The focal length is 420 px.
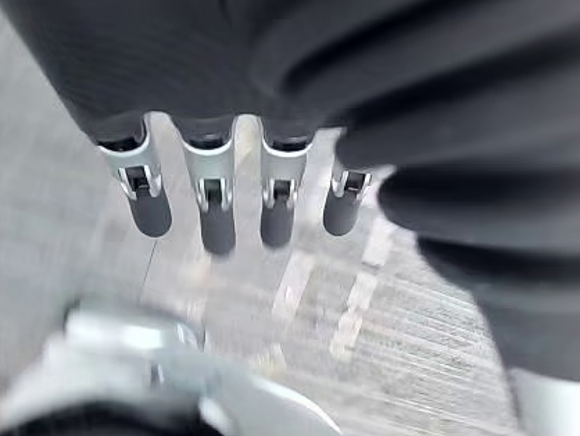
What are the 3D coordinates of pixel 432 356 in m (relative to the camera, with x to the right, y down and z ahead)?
(0.269, 0.260, 0.766)

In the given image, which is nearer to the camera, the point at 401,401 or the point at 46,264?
the point at 46,264

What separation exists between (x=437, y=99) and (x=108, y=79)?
0.053 metres

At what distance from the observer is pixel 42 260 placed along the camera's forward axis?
58.3 centimetres

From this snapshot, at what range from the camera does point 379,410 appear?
740 mm

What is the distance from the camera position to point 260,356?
678 mm

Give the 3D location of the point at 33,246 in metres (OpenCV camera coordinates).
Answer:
(-0.355, 0.040, 0.580)

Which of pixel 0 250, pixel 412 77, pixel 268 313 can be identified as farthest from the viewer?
pixel 268 313

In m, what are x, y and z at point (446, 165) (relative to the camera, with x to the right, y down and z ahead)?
(0.022, -0.007, 0.062)

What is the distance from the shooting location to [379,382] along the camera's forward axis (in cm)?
73.8

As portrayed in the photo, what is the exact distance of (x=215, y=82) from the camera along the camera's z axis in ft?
0.235

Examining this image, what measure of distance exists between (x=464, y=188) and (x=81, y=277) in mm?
633

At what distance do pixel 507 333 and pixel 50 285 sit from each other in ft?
2.096

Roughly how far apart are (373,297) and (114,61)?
2.311 ft

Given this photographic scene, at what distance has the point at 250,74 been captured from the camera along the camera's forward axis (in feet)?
0.221

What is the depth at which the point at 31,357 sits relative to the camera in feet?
1.905

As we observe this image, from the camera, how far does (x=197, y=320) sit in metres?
0.647

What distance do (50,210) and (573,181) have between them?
0.647m

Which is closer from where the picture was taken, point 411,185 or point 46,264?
point 411,185

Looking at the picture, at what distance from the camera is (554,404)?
100 millimetres

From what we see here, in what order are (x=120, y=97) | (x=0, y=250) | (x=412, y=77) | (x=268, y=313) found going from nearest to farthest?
(x=412, y=77) → (x=120, y=97) → (x=0, y=250) → (x=268, y=313)

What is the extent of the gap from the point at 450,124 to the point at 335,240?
25.86 inches

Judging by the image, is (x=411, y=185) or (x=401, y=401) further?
(x=401, y=401)
